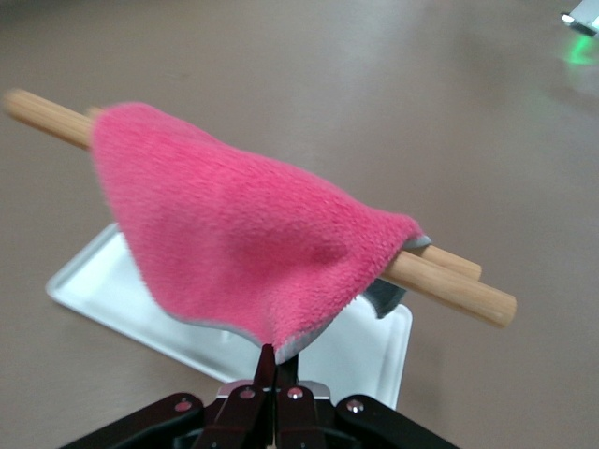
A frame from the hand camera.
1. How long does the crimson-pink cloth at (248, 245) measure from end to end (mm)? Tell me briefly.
Around 111 millimeters long.
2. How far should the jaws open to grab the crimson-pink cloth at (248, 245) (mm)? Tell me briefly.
About 76 millimeters across.
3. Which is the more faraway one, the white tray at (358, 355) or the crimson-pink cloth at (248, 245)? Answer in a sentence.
The white tray is deeper.
